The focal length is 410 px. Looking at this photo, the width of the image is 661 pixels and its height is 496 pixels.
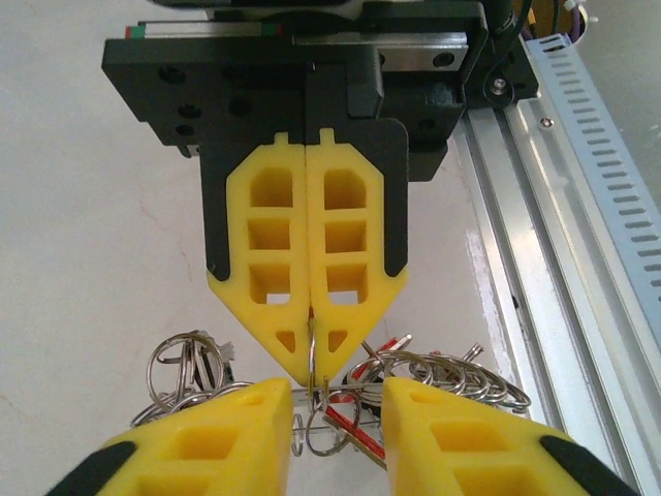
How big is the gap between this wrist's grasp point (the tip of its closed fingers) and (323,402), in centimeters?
1.6

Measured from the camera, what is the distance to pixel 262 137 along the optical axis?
0.102 m

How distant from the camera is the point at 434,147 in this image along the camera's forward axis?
0.468ft

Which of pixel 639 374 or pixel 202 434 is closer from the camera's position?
pixel 202 434

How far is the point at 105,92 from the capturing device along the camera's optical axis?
1.323 ft

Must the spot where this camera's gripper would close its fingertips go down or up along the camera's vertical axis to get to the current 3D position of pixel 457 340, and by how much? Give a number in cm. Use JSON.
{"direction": "down", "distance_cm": 2.6}

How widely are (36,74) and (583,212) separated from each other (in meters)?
0.537

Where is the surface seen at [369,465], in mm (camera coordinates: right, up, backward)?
(23, -129, -239)

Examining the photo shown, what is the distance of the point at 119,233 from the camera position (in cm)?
32.8

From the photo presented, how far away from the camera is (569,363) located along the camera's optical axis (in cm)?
25.2

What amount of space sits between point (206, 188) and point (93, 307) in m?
0.257

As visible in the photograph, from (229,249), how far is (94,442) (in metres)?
0.240

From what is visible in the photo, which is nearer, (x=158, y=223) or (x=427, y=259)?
(x=427, y=259)

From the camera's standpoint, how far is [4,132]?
15.48 inches

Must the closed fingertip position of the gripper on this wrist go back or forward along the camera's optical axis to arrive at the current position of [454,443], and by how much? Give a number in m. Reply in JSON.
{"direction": "back", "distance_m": 0.022}

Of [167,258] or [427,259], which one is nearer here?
[427,259]

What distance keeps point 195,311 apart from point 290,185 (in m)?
0.216

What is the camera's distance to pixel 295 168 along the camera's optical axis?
10.1 cm

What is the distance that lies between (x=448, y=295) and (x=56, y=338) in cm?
28.4

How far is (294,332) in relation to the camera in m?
0.102

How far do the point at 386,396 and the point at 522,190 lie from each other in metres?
0.269

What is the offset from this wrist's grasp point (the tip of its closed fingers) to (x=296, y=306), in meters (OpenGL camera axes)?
(-0.010, 0.020, -0.008)

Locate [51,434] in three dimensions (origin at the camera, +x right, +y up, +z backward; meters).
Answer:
(-0.185, -0.123, -0.265)

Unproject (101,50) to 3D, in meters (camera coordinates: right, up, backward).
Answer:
(-0.247, 0.213, -0.433)

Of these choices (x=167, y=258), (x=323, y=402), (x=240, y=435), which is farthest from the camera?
(x=167, y=258)

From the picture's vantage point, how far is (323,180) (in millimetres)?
100

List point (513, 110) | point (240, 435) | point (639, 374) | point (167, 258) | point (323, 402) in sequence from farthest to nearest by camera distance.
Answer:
point (513, 110)
point (167, 258)
point (639, 374)
point (323, 402)
point (240, 435)
